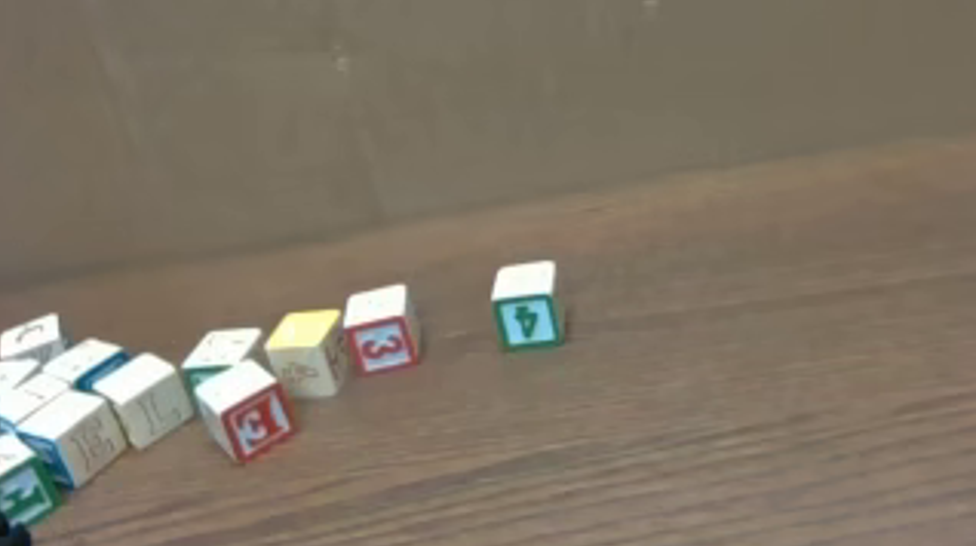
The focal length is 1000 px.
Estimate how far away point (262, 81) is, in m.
0.616
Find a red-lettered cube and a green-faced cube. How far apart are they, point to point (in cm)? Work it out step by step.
Red-lettered cube: pixel (240, 400), depth ≈ 43.8 cm
Green-faced cube: pixel (526, 280), depth ≈ 48.3 cm
Gap across the image ≈ 13.4 cm
Depth gap = 48.3 − 43.8 = 4.5 cm
Straight-line distance = √(gap across the image² + depth gap²) = √(13.4² + 4.5²) = 14.1 cm
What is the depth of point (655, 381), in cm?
43.9
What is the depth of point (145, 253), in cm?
67.3
